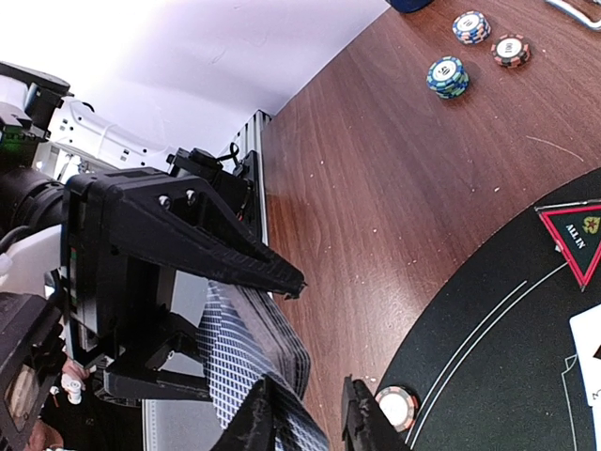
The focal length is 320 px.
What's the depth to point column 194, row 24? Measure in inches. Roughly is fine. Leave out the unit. 18
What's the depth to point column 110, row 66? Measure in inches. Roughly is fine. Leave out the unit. 20
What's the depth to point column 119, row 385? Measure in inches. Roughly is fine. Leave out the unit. 5
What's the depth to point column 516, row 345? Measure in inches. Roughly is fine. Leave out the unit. 7
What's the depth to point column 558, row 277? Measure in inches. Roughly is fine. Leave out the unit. 7
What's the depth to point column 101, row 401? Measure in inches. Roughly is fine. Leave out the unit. 31
